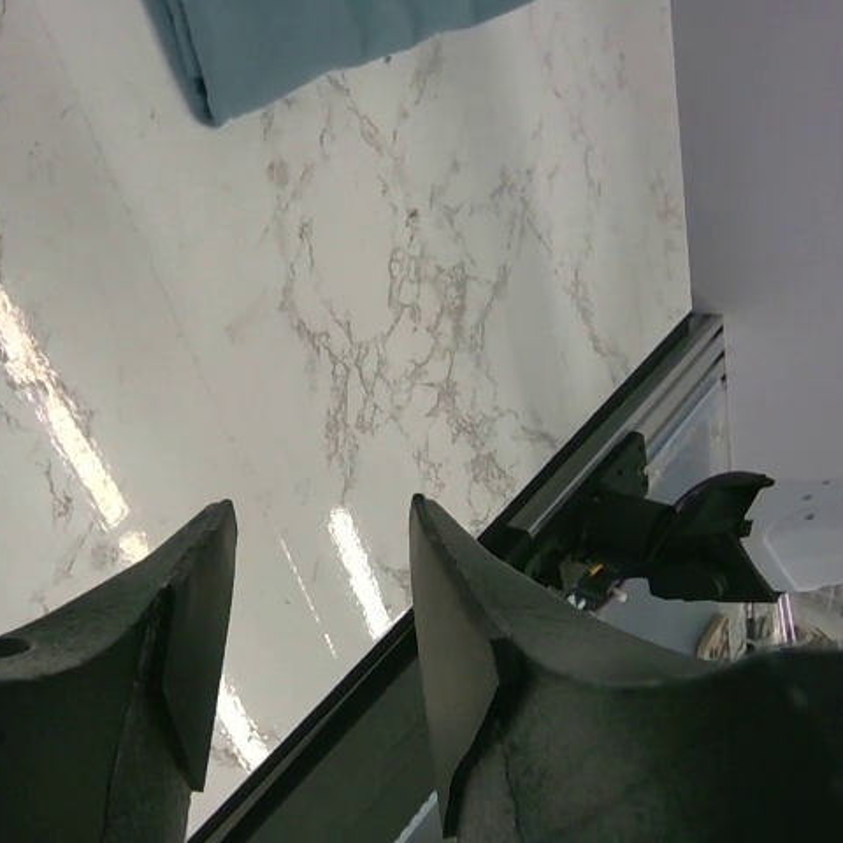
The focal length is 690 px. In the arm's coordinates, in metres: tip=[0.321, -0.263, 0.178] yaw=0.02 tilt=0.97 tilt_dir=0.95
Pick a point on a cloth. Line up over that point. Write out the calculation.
Cloth: at (239, 53)
Going straight down, the gripper lands at: (50, 423)
Error right in the picture ≈ 0.084 m
Error up in the picture ≈ 0.152 m
Picture right, in the arm's axes = (cos(yaw), sin(yaw)) = (cos(0.02), sin(0.02)) = (1.000, 0.020)
Picture up, in the arm's axes = (-sin(yaw), cos(yaw)) = (-0.020, 1.000)
Move = error right * picture right + error up * picture up = 0.084 * (1.000, 0.020) + 0.152 * (-0.020, 1.000) = (0.081, 0.154) m
New position = tip + move = (0.321, -0.263) + (0.081, 0.154) = (0.402, -0.109) m
Distance to move = sqrt(0.081^2 + 0.154^2) = 0.174 m
Already lined up (within 0.02 m)? 0.174 >= 0.02, so no
